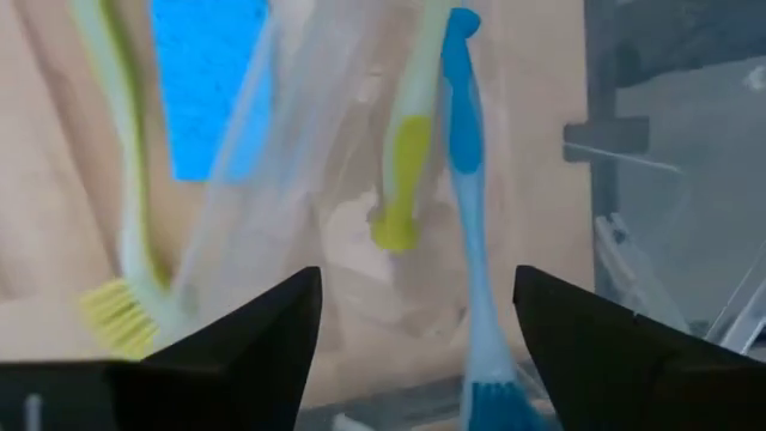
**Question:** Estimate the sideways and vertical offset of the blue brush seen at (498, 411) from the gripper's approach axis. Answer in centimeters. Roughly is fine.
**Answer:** right: 4 cm, down: 8 cm

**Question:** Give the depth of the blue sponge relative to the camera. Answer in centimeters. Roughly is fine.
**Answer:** 21 cm

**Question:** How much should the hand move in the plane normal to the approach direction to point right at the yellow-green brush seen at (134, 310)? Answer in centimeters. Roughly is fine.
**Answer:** left: 16 cm, down: 8 cm

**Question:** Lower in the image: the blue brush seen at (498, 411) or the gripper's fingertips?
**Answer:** the blue brush seen at (498, 411)

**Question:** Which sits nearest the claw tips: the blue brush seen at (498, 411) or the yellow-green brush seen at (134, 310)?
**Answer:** the blue brush

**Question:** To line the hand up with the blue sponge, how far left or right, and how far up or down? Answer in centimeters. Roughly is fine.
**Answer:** left: 11 cm, up: 8 cm

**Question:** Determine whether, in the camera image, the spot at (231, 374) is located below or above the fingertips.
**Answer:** below

